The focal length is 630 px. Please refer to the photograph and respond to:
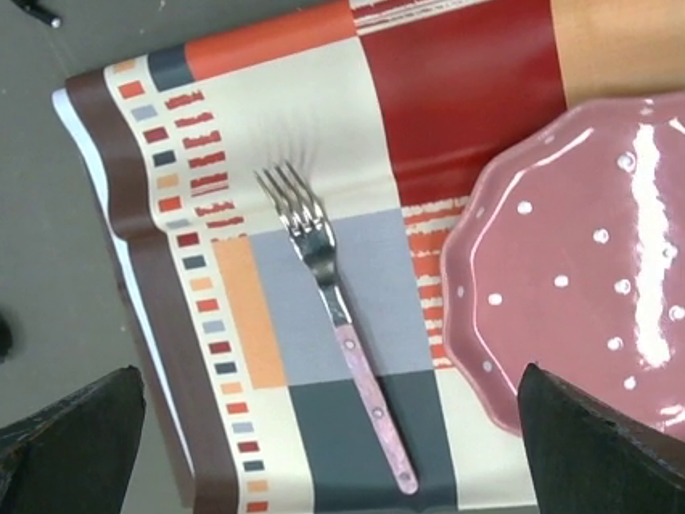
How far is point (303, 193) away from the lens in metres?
0.354

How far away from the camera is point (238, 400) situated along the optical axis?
400mm

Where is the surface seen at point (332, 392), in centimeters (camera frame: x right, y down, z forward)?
(-0.6, 8.4, 38.3)

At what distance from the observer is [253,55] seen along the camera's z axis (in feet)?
1.103

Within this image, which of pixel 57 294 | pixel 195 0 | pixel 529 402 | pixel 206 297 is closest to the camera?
pixel 529 402

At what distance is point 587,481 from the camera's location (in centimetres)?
10.6

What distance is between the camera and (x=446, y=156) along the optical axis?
13.19 inches

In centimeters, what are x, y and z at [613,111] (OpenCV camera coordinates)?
(12.7, -6.8, 29.8)

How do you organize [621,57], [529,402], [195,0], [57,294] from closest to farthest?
[529,402] < [621,57] < [195,0] < [57,294]

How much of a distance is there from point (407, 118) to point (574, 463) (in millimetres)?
248

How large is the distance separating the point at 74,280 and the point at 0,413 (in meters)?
0.129

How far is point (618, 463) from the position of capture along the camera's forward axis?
0.095 m

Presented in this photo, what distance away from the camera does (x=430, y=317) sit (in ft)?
1.179

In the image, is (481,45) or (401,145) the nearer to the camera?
(481,45)

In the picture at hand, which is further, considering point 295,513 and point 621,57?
point 295,513

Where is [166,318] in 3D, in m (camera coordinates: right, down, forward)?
(-0.111, 0.039, 0.397)

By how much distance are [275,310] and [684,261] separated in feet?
0.735

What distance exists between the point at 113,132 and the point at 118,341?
0.134 m

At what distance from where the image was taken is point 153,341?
1.325 feet

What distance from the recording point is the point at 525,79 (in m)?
0.317

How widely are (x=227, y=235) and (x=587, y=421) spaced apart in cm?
29.2

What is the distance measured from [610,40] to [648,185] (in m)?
0.072

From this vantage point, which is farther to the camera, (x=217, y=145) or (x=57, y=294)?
(x=57, y=294)
